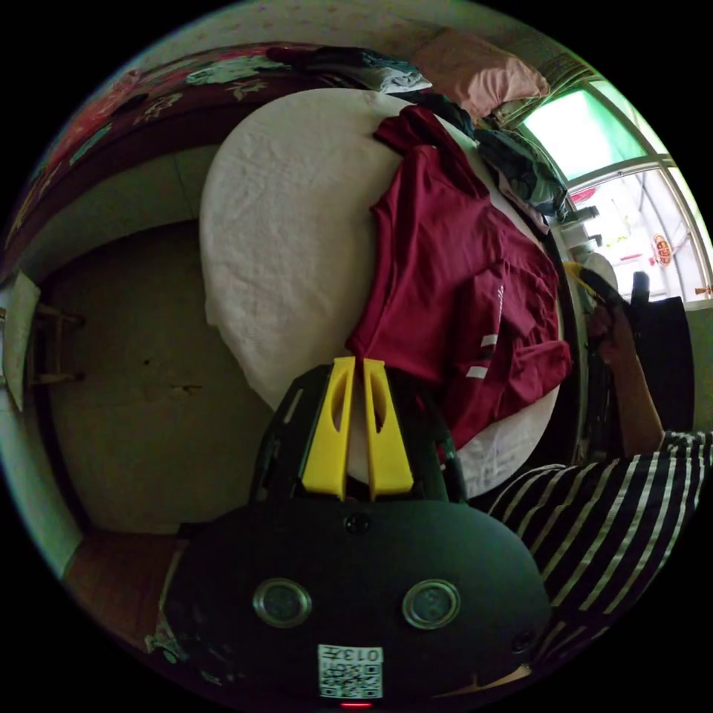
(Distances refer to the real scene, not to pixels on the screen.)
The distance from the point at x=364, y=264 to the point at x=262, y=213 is 0.119 m.
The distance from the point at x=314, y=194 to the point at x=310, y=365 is 0.189 m.
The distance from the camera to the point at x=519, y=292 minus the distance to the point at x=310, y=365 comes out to 0.156 m.
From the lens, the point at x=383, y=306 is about 0.198 m away.
